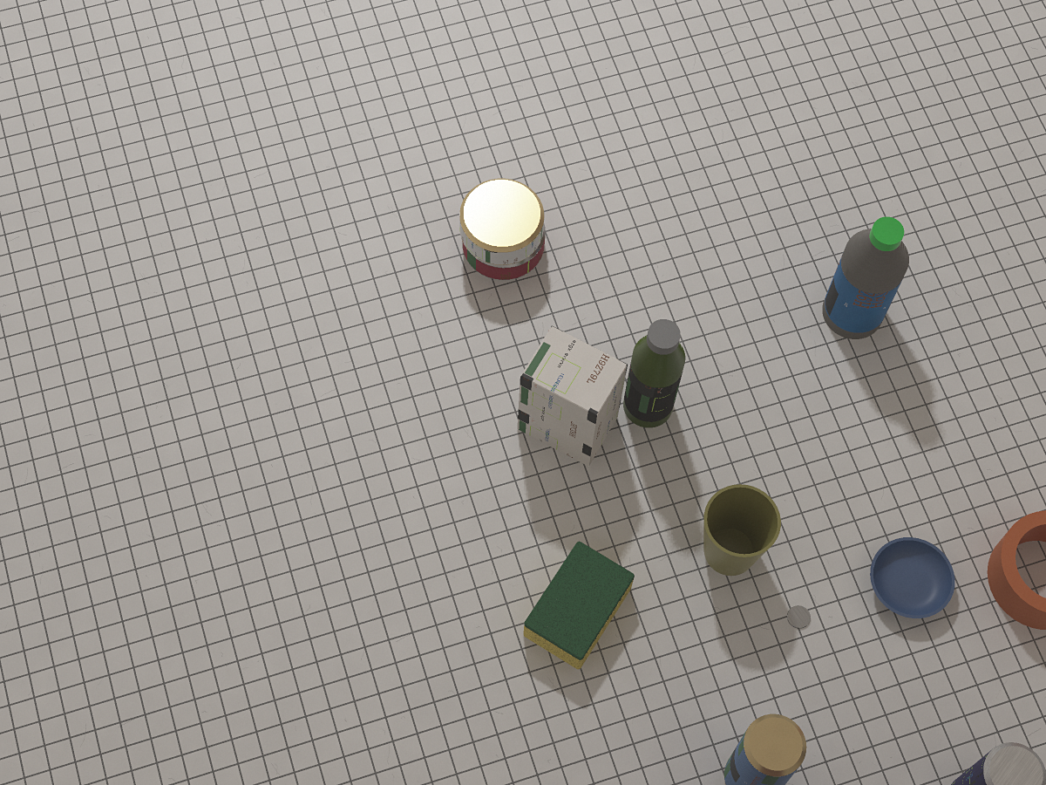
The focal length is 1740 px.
the can at (x=767, y=753) observed depth = 146 cm
depth of the bottle at (x=655, y=375) = 162 cm
sensor-to-spot at pixel (x=470, y=257) distance = 177 cm
the sponge at (x=578, y=604) observed depth = 160 cm
camera depth of the spot at pixel (x=575, y=646) = 159 cm
